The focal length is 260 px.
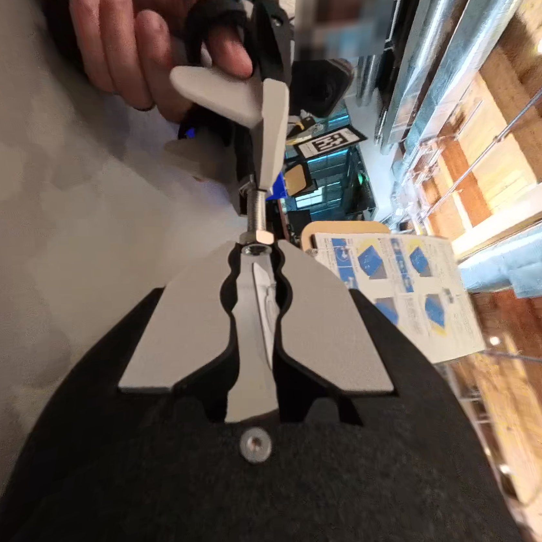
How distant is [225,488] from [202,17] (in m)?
0.178

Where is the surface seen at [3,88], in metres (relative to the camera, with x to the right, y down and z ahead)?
(-0.126, -0.086, 0.113)

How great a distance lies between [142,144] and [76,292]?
15.3cm

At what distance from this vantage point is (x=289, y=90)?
0.223 meters

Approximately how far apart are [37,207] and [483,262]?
3.721 metres

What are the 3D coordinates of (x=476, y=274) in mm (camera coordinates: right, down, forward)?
(2327, 30, 3111)

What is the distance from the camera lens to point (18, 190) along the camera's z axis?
0.112m

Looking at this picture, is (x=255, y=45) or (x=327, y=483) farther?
(x=255, y=45)

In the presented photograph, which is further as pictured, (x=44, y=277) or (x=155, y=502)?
(x=44, y=277)

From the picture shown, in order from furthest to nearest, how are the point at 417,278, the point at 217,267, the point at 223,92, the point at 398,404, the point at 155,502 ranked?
the point at 417,278 → the point at 223,92 → the point at 217,267 → the point at 398,404 → the point at 155,502

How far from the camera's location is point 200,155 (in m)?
0.165

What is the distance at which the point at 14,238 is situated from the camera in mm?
107

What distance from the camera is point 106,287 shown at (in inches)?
6.00

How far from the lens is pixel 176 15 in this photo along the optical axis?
146 mm

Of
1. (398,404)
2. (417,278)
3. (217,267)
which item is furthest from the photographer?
(417,278)

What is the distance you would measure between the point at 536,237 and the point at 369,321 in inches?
118.82

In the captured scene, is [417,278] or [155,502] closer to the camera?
[155,502]

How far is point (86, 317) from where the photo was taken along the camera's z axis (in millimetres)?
135

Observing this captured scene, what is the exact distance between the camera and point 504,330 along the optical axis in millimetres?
3745

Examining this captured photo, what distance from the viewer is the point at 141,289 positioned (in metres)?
0.183

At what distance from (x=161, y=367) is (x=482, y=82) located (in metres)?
4.576

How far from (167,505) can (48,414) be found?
35mm

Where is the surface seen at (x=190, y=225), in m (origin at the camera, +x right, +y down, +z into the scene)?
(-0.092, -0.052, 0.290)
